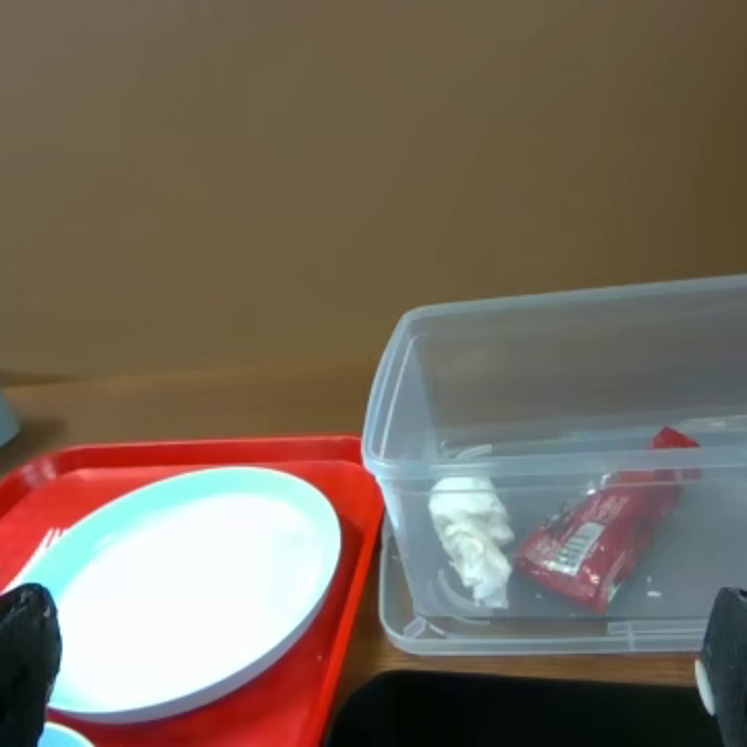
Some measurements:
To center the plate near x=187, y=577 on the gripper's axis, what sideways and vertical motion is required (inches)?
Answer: The sideways and vertical offset from the gripper's axis to the plate near x=187, y=577 is 4.4 inches to the left and 7.7 inches down.
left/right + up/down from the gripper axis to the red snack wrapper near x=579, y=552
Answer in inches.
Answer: It's 3.3 inches to the right and 4.6 inches down in the gripper's frame.
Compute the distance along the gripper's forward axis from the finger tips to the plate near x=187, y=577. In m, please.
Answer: Close to 0.227 metres.
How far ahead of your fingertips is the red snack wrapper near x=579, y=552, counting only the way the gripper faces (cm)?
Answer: Approximately 15.7 centimetres.
